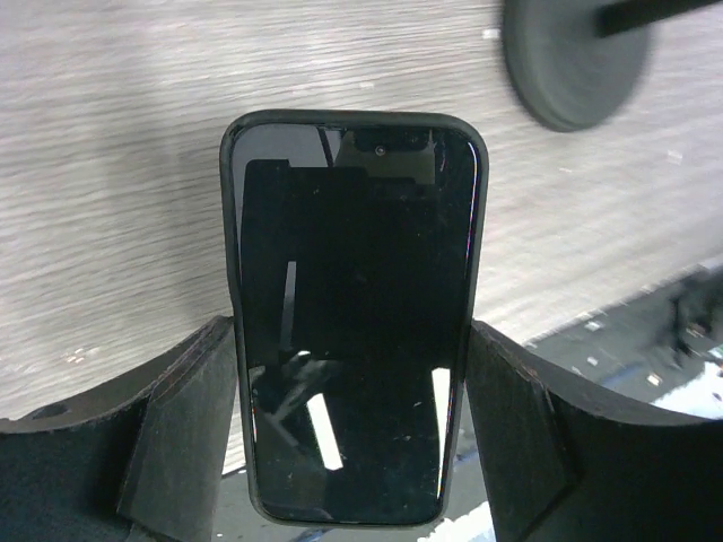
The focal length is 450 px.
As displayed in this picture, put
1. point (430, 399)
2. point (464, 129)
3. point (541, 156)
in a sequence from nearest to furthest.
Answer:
1. point (464, 129)
2. point (430, 399)
3. point (541, 156)

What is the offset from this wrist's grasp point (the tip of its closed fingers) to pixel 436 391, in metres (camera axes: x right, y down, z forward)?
(0.027, 0.020, -0.005)

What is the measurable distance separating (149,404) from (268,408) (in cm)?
6.7

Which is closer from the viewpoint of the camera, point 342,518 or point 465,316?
point 465,316

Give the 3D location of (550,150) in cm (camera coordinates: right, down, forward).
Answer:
(11.7, -7.6, 27.4)

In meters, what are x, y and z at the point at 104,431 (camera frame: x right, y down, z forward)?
(-0.039, 0.024, 0.067)

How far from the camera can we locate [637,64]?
0.913ft

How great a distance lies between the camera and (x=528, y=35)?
0.23 m

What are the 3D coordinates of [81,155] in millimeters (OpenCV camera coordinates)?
(-110, -46, 172)

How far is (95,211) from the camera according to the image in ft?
0.58

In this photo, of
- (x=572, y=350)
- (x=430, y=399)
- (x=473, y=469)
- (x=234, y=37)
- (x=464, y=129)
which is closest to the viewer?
(x=464, y=129)

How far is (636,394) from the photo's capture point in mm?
360

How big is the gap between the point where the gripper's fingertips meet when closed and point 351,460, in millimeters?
46

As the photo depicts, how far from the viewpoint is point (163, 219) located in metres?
0.19

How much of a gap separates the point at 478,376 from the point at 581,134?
22.3 centimetres

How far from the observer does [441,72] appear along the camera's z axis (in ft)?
0.76

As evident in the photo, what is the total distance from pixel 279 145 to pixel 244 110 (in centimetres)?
8.7

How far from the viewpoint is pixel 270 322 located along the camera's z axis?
136 mm

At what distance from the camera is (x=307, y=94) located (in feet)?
0.67

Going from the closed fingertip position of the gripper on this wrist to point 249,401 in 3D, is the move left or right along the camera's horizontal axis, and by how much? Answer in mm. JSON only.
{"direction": "left", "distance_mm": 33}

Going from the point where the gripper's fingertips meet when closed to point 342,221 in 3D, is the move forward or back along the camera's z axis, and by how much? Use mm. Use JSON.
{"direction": "back", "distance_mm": 21}

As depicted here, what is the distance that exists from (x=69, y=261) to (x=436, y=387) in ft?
0.50

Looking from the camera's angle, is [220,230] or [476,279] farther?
[220,230]

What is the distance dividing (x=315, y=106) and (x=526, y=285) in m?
0.17

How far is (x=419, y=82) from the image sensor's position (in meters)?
0.23

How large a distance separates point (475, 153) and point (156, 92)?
0.439ft

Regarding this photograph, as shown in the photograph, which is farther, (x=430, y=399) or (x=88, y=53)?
(x=88, y=53)
